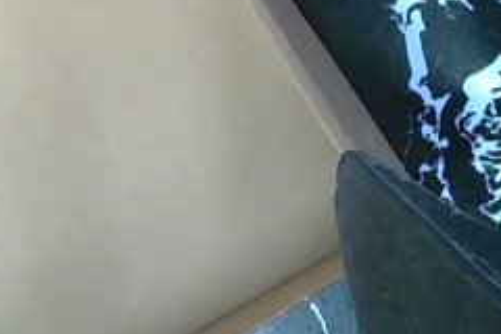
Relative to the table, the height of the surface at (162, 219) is 0.0 centimetres.
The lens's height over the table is 30.7 centimetres.
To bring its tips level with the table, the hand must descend 17.0 centimetres.
